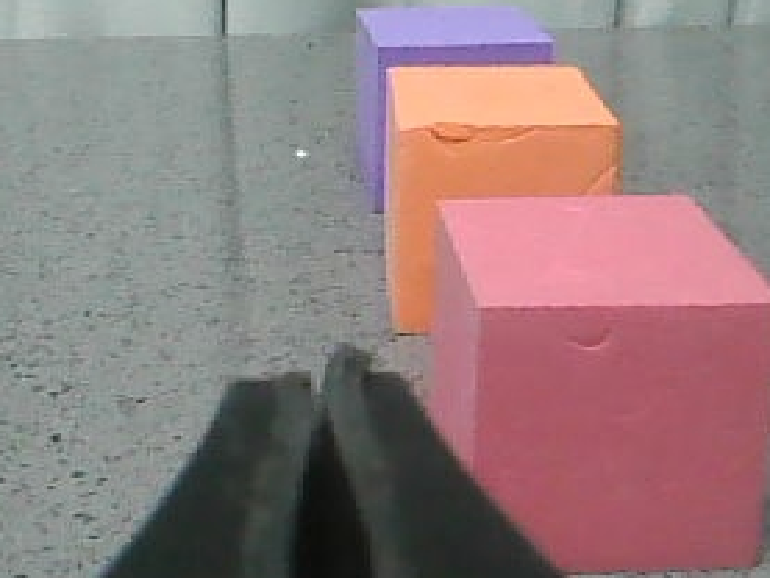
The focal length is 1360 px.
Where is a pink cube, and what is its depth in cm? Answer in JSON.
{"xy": [604, 323], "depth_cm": 26.0}
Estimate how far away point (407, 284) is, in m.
0.379
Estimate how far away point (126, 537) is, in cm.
29.1
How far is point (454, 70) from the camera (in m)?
0.412
